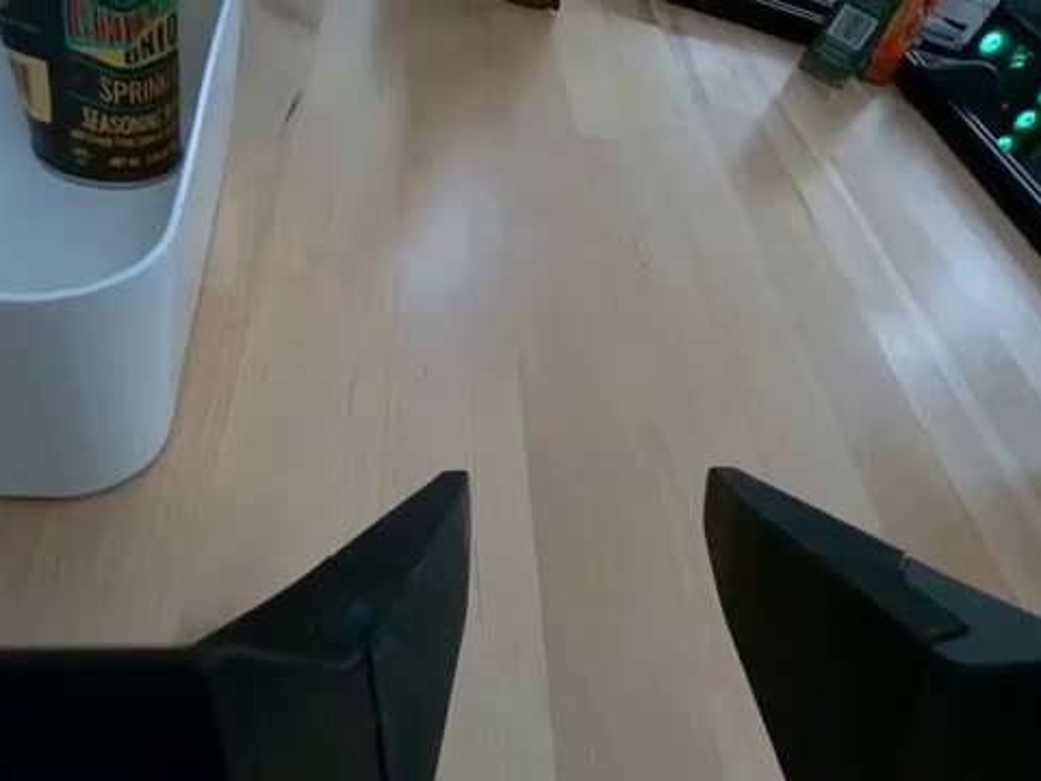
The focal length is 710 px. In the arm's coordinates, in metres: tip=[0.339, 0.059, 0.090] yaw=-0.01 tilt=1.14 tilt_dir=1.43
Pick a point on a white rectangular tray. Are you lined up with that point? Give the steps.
White rectangular tray: pixel (40, 419)
Spot straight below the gripper: (447, 715)
Error right in the picture ~ -0.104 m
Error up in the picture ~ 0.041 m
Picture right, in the arm's axes = (cos(yaw), sin(yaw)) = (cos(-0.01), sin(-0.01)) = (1.000, -0.010)
Picture up, in the arm's axes = (-sin(yaw), cos(yaw)) = (0.010, 1.000)
Move = error right * picture right + error up * picture up = -0.104 * (1.000, -0.010) + 0.041 * (0.010, 1.000) = (-0.104, 0.042) m
Goal = tip + move = (0.339, 0.059) + (-0.104, 0.042) = (0.235, 0.101) m
Length of the move = sqrt((-0.104)**2 + 0.042**2) = 0.112 m
Lined up (within 0.02 m)? 0.112 >= 0.02, so no
